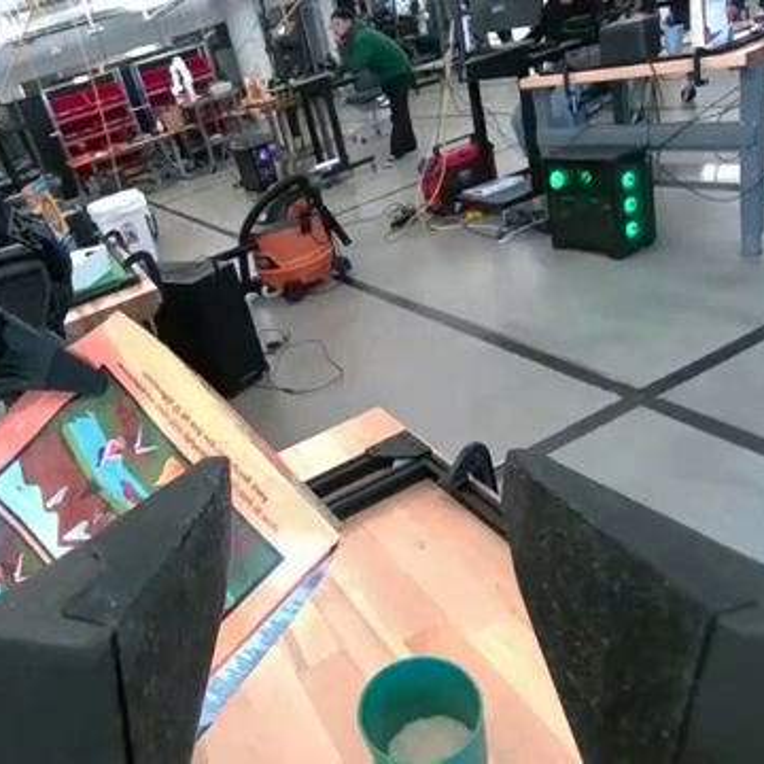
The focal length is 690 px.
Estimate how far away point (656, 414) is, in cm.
231.2
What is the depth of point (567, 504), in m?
0.086
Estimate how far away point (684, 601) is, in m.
0.063
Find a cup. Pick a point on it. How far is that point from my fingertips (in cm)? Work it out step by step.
Where the fingertips would meet: pixel (360, 498), depth ~ 10.9 cm
Cup: pixel (419, 688), depth ~ 46.6 cm
Ahead = object depth - fingertip depth = 46.6 - 10.9 = 35.7 cm
Right of the fingertips ~ 7.5 cm
Down from the fingertips ~ 19.1 cm
Distance = sqrt(ahead**2 + right**2 + down**2) = sqrt(35.7**2 + 7.5**2 + 19.1**2) = 41.2 cm
